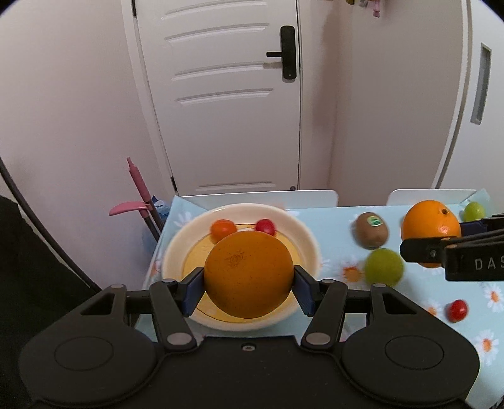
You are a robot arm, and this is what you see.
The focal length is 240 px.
Does the orange fruit at 249,269 stretch wider than 0.091 metres? Return a boolean.
Answer:
False
Need the closer of the kiwi at 371,230 and the green round fruit at 384,266 to the camera.
Answer:
the green round fruit
Who is nearer to the camera, the orange fruit at 249,269 or the light blue daisy cloth at 426,286?
Answer:
the orange fruit
